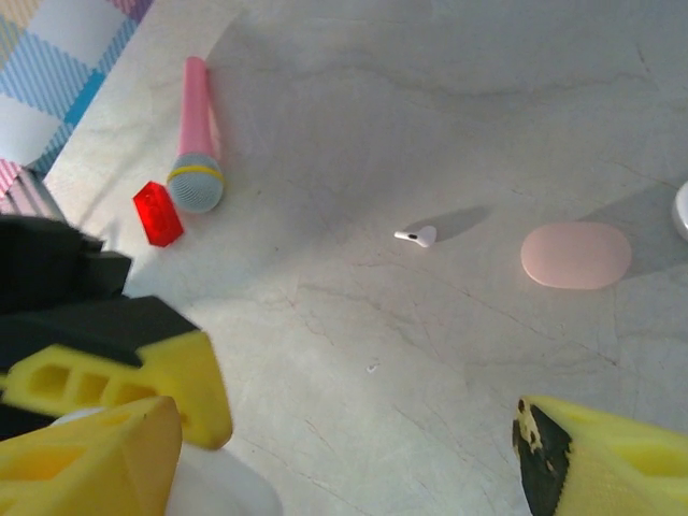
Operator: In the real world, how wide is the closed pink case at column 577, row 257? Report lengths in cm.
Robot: About 4.1 cm, judging by the image.
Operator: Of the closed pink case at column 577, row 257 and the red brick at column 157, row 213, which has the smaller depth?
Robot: The closed pink case, I think.
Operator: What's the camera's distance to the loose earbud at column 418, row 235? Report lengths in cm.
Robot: Somewhere near 31.2 cm.
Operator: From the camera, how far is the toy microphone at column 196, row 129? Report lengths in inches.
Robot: Depth: 16.2 in.
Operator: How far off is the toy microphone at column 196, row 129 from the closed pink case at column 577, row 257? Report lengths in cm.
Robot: ~34.9 cm
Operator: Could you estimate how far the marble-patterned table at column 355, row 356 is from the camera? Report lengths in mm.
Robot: Depth: 333 mm.
